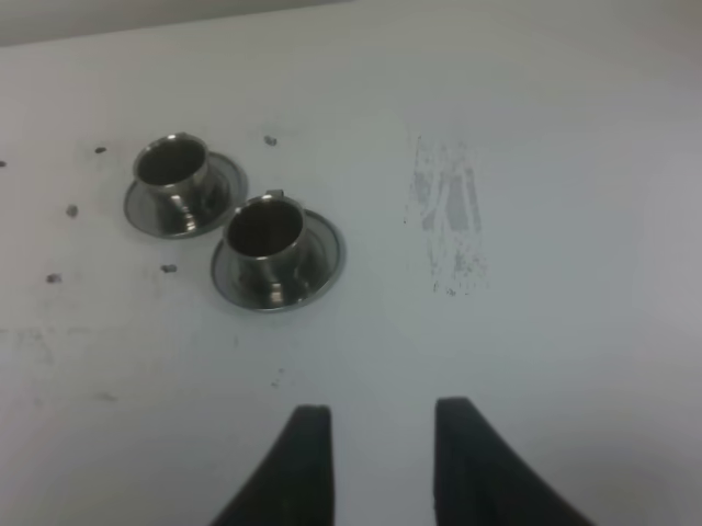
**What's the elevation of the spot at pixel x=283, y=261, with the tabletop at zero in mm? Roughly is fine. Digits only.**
34

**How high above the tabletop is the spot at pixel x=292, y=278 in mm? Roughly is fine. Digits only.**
16

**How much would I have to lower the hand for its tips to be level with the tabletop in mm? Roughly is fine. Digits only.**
253

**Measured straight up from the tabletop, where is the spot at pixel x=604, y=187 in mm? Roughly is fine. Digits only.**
0

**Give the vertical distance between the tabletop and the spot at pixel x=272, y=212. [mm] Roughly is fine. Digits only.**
37

